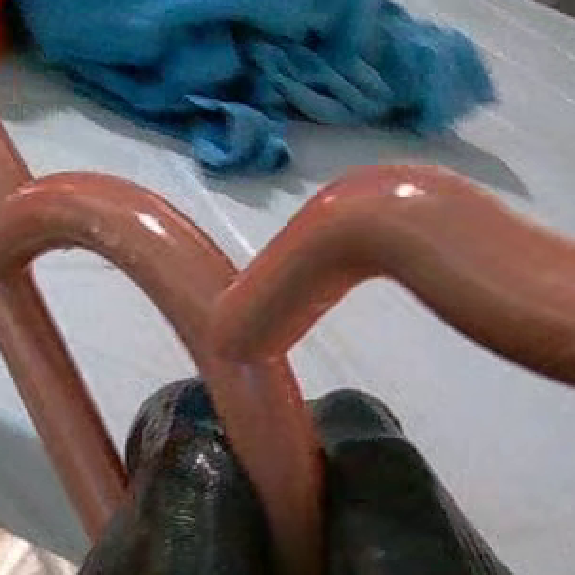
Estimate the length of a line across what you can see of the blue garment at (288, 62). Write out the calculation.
Physical size ~ 18.1 cm
Endpoints: (50, 62), (481, 62)
Apparent size = 481 - 50 = 431 px
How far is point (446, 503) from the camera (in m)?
0.07
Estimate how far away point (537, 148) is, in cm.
40.8
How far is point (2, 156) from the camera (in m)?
0.09
